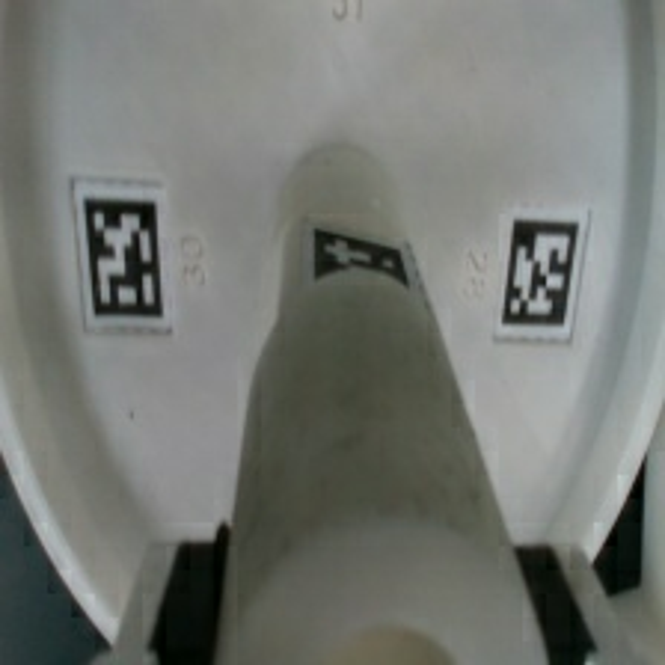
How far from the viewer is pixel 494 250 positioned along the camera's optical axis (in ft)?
0.47

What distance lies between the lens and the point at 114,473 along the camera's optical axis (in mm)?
153

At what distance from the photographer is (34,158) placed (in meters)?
0.13

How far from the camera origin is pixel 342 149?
0.13 meters

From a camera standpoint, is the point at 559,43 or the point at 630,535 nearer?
the point at 559,43

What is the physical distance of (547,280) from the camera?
146mm

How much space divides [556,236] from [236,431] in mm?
106

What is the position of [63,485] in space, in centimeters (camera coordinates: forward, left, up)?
(14.6, 8.5, -2.8)

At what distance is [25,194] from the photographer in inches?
5.12

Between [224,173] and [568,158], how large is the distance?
0.10 meters

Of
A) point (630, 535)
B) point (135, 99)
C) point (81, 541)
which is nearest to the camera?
point (135, 99)

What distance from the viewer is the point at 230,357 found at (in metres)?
0.15

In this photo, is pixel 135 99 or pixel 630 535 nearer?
pixel 135 99

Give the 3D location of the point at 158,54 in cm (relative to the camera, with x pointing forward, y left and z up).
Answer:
(12.6, 4.8, 4.1)

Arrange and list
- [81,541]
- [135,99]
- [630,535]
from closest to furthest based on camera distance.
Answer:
[135,99] → [81,541] → [630,535]

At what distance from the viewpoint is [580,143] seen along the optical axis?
136mm

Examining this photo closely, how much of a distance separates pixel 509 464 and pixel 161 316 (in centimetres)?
11.7

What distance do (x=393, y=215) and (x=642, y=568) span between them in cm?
12.9

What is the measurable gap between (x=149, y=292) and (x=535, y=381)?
12.3 cm

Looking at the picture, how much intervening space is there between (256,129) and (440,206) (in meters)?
0.06

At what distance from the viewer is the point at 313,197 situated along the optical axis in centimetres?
12.7

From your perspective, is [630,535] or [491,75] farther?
[630,535]

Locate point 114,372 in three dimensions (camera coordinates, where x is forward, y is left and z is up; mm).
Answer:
(147, 70, -8)
